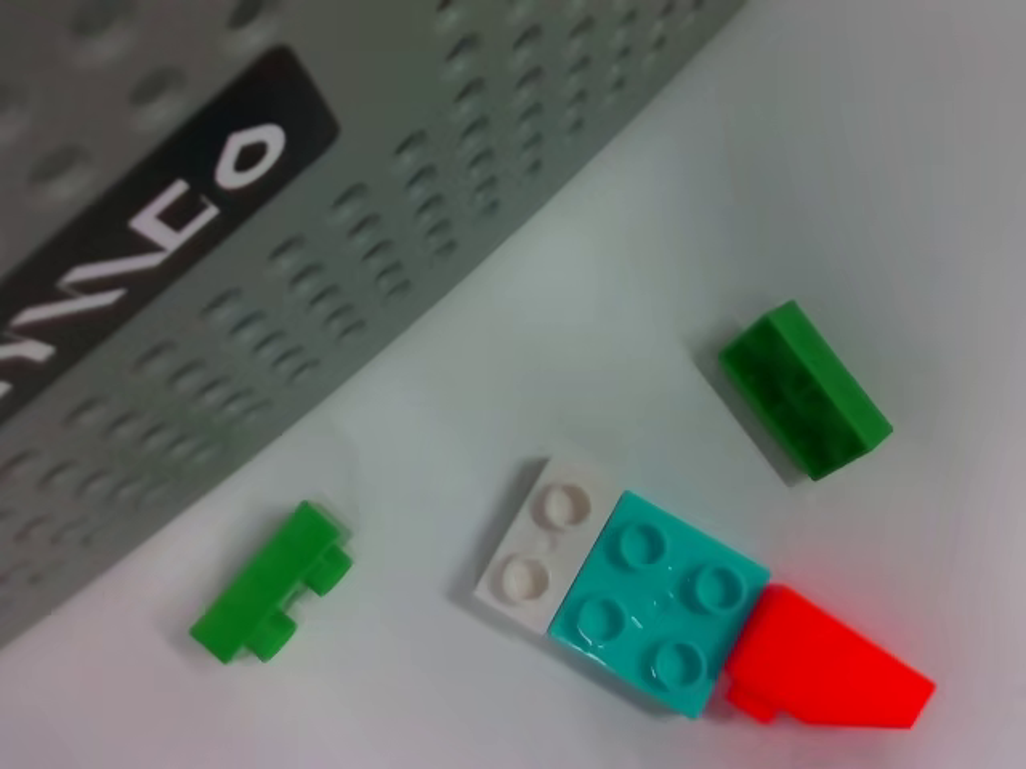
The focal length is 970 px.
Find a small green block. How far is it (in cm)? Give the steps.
Position in the image: (270, 582)
Endpoints: (218, 658), (335, 522)
Size in the image = sqrt((335 - 218)^2 + (658 - 522)^2) = 179 px
Real size ≈ 3.2 cm
Depth = focal length * real size / size in the image = 970 * 3.2 / 179 = 17.3 cm
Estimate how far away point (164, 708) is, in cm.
18.8
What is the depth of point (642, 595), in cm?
18.3
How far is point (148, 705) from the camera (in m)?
0.188
